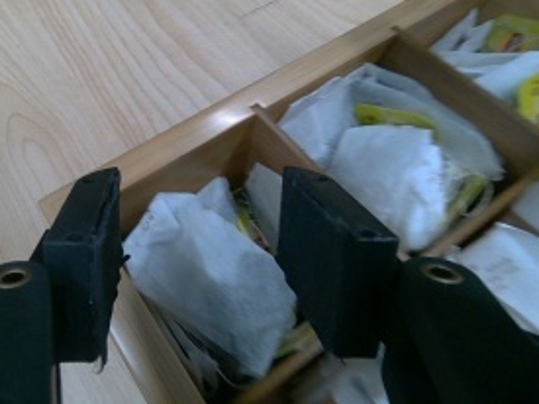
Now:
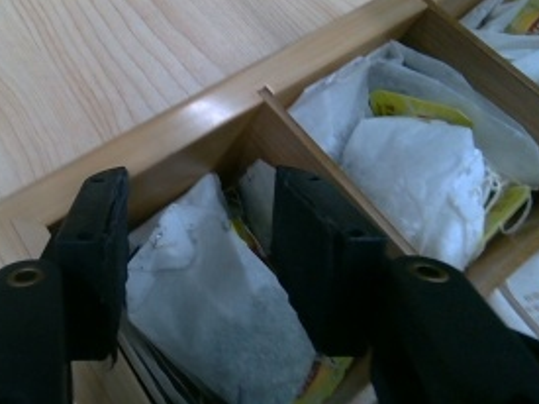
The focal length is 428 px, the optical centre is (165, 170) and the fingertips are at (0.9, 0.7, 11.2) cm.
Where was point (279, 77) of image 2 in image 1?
[268, 95]
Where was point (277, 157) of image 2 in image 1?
[272, 161]
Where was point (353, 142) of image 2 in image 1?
[340, 147]
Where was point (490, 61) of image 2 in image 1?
[448, 76]
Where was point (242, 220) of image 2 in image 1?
[249, 216]
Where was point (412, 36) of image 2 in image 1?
[388, 58]
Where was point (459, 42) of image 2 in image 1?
[424, 61]
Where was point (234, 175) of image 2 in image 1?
[241, 179]
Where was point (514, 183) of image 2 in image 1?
[474, 174]
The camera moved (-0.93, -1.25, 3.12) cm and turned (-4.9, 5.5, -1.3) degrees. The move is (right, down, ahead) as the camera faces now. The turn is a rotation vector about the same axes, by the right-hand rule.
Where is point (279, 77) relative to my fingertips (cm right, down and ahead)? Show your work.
Match in image 1: (268, 95)
Lens distortion: small
With the camera's turn undone = (268, 95) rotated by (4.9, -5.5, 1.3) degrees = (229, 60)
Disparity in x = 229 - 279 = -50 px
Pixels from centre = 229 - 165 = 64 px
Depth = (focal length × move right - pixels from centre × move ahead) / disparity = (428 × (-0.93) - 64 × 3.12) / (-50) = (-398.04 - 199.68) / (-50) = -597.72 / (-50) = 12.0 cm
Right of the camera = (x - centre x) × depth / focal length = (279 - 165) × 12.0 / 428 = 3.2 cm
Down from the camera = (y - centre y) × depth / focal length = (77 - 170) × 12.0 / 428 = -2.6 cm
Offset = (right, down, depth) - fingertips = (3.2, -2.6, 12.0) - (0.9, 0.7, 11.2) = (2.3, -3.3, 0.8) cm
If I closed now, would that point be between the fingertips? no
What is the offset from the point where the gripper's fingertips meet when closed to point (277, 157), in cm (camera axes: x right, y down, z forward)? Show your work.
Match in image 1: (272, 161)
Lens distortion: small
With the camera's turn undone = (272, 161) rotated by (4.9, -5.5, 1.3) degrees = (230, 127)
Disparity in x = 230 - 277 = -47 px
Pixels from centre = 230 - 165 = 65 px
Depth = (focal length × move right - pixels from centre × move ahead) / disparity = (428 × (-0.93) - 65 × 3.12) / (-47) = (-398.04 - 202.8) / (-47) = -600.84 / (-47) = 12.8 cm
Right of the camera = (x - centre x) × depth / focal length = (277 - 165) × 12.8 / 428 = 3.3 cm
Down from the camera = (y - centre y) × depth / focal length = (157 - 170) × 12.8 / 428 = -0.4 cm
Offset = (right, down, depth) - fingertips = (3.3, -0.4, 12.8) - (0.9, 0.7, 11.2) = (2.4, -1.1, 1.6) cm
If I closed now, would that point be between the fingertips? no
